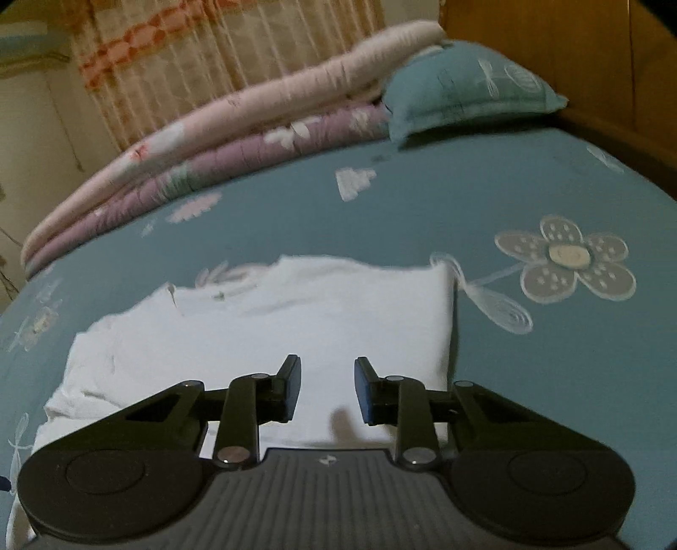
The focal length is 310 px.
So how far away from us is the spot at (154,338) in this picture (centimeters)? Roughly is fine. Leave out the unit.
33
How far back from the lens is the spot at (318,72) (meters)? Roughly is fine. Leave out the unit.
0.64
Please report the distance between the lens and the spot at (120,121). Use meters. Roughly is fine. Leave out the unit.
1.88
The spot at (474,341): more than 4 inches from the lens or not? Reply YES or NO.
YES
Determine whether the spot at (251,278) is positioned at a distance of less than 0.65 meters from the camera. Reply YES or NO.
YES
